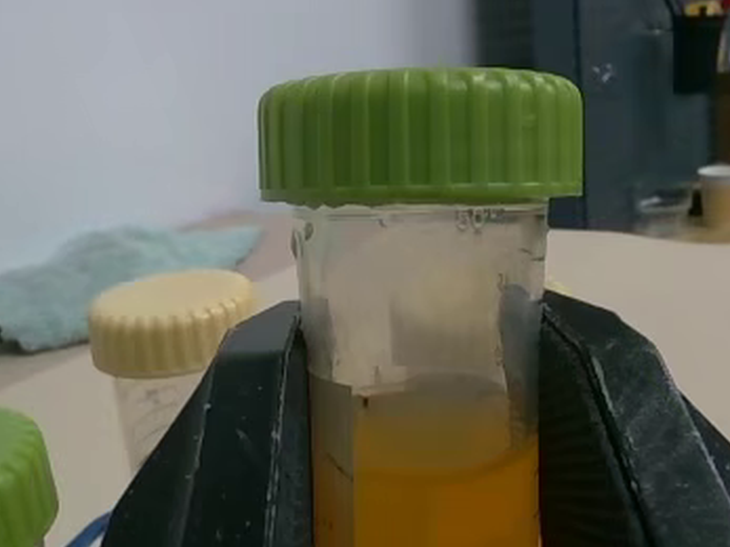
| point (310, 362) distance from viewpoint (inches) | 3.4 |
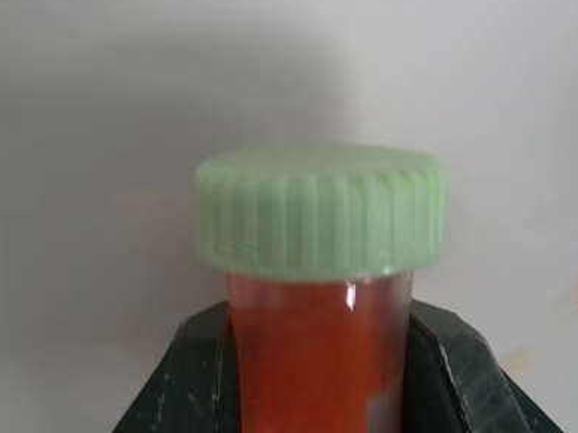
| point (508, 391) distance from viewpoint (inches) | 2.7 |
